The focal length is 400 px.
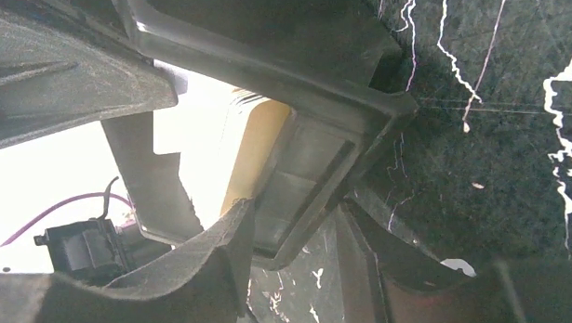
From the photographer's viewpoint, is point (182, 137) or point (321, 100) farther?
point (182, 137)

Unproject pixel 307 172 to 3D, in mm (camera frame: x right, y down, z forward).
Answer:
(7, 3, 126)

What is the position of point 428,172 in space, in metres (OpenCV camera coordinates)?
(0.047, 0.004, 0.132)

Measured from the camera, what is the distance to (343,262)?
12.7 centimetres

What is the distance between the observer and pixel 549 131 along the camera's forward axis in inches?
3.73

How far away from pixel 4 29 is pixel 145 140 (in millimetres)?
79

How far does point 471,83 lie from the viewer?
0.358 ft

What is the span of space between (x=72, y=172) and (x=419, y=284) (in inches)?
30.69

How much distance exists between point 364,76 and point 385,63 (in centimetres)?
1.7

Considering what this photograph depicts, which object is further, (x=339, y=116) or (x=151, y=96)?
(x=151, y=96)

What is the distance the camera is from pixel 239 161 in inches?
4.95

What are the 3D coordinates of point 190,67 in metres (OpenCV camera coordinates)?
(-0.022, -0.022, 0.093)

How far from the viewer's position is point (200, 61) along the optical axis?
91 mm

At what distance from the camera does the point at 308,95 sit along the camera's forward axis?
0.095m

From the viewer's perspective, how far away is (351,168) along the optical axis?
0.117 meters

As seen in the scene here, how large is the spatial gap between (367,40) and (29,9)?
0.344ft

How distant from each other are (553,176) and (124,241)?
1.502 feet

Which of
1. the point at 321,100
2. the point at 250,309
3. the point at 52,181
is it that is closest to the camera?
the point at 321,100

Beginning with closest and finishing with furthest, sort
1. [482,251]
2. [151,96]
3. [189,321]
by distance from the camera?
[189,321]
[482,251]
[151,96]

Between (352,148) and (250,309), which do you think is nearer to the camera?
(352,148)

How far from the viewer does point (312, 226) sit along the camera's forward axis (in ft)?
0.493

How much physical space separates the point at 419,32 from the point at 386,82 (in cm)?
1.9

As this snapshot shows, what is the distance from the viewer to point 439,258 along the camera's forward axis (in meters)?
0.139
